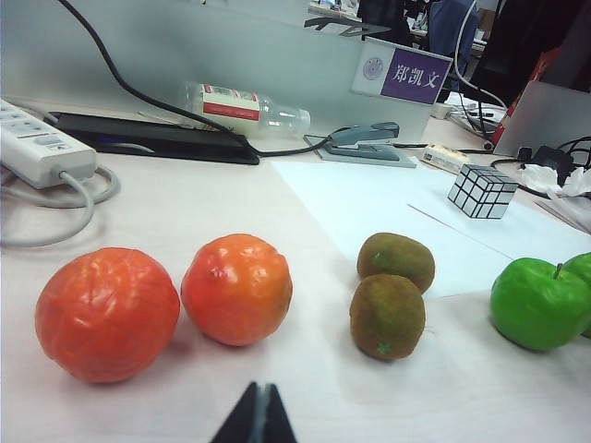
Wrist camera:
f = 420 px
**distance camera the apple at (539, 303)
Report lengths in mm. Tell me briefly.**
The apple at (539, 303) is at a depth of 350 mm.

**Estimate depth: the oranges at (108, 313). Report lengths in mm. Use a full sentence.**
The image puts the oranges at (108, 313) at a depth of 223 mm.

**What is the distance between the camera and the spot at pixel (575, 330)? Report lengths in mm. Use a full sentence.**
Relative to the camera, the spot at pixel (575, 330) sits at a depth of 349 mm.

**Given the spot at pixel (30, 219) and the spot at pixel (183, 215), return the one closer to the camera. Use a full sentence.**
Of the spot at pixel (30, 219) and the spot at pixel (183, 215), the camera is closer to the spot at pixel (30, 219).

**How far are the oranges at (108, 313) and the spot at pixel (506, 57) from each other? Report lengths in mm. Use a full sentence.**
The segment joining the oranges at (108, 313) and the spot at pixel (506, 57) has a length of 1067 mm.

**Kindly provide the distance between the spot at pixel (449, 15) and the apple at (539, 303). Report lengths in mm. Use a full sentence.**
The estimated distance from the apple at (539, 303) to the spot at pixel (449, 15) is 3529 mm.

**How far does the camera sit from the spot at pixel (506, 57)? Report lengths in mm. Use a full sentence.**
In this image, the depth of the spot at pixel (506, 57) is roughly 1000 mm.

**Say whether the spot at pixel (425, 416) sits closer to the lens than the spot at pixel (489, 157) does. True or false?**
true

